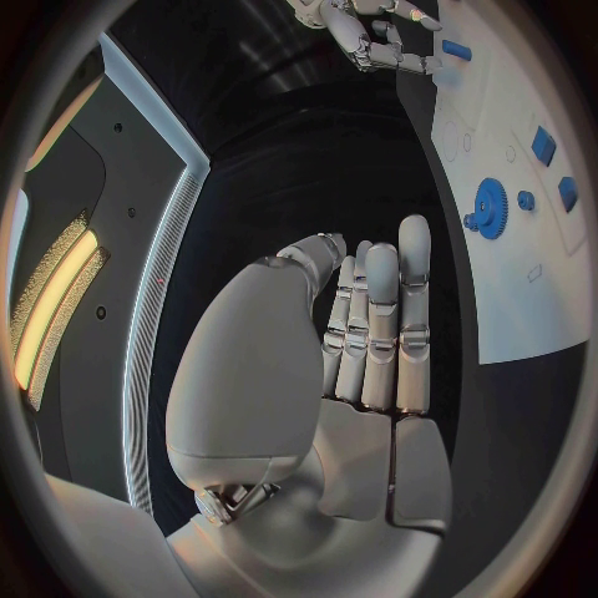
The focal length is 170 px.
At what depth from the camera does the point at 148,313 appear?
1.178 metres

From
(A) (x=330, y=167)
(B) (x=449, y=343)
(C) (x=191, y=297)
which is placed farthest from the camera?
(C) (x=191, y=297)

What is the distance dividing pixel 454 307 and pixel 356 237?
1.502 ft

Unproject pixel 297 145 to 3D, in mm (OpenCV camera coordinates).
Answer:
(-31, -879, 1015)

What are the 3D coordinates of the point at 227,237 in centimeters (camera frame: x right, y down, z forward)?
(-50.5, -34.4, 106.7)

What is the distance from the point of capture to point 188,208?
4.712 ft

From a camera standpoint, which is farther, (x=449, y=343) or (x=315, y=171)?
(x=315, y=171)

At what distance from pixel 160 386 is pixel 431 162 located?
6.440 ft

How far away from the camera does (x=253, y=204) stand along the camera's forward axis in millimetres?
1033

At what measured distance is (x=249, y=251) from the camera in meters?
0.947

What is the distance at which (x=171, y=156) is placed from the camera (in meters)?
1.321

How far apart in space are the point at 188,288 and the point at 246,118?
136.1cm

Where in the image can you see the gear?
[487,204]

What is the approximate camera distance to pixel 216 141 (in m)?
1.449

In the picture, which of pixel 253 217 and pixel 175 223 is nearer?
pixel 253 217

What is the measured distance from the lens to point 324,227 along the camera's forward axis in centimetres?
78.2

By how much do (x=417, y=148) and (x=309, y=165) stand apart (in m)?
0.648

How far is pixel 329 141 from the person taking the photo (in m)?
0.907
